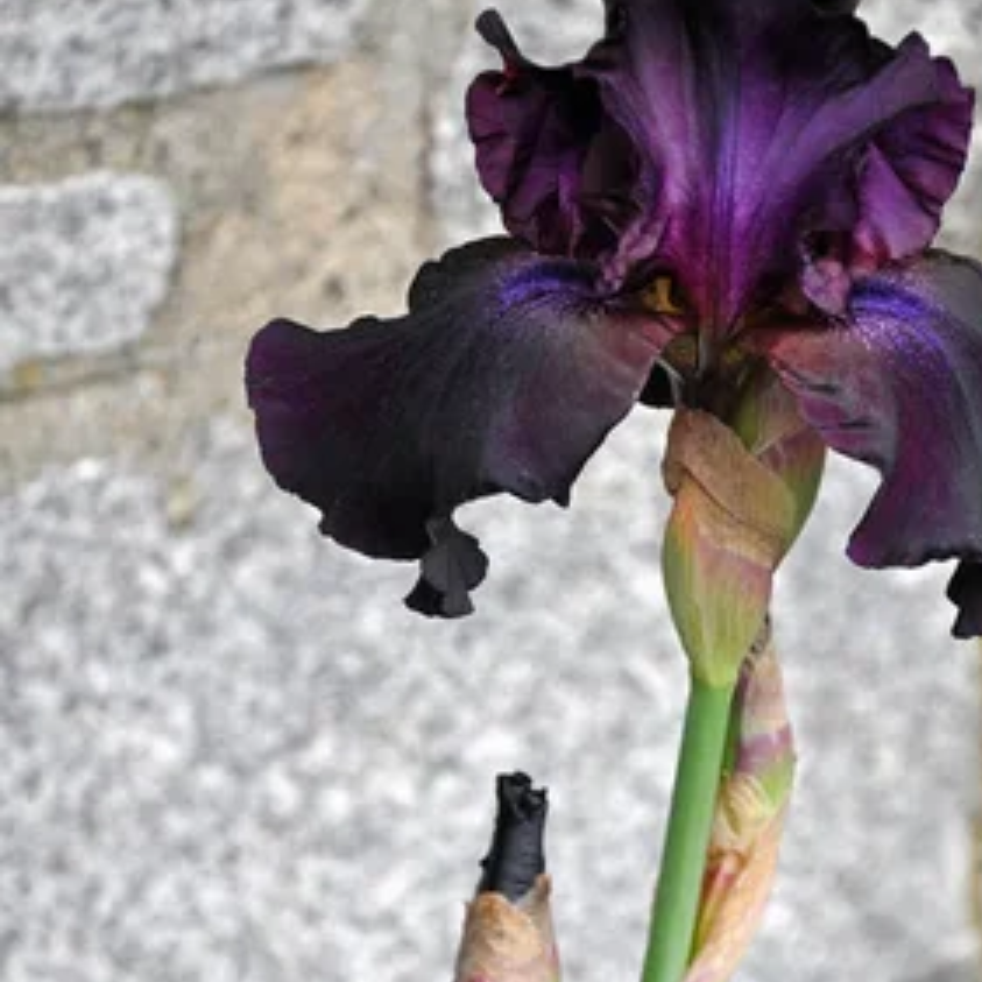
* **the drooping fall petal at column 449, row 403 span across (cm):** 6
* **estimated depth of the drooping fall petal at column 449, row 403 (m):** 0.53
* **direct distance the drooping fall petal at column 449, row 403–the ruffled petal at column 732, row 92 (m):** 0.06
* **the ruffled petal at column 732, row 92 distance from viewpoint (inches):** 21
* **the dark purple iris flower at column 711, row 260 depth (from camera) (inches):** 22
